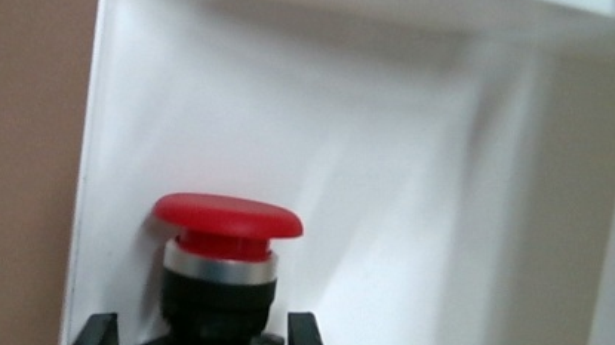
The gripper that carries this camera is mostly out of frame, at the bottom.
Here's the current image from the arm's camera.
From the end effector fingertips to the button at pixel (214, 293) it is 3.0 centimeters.
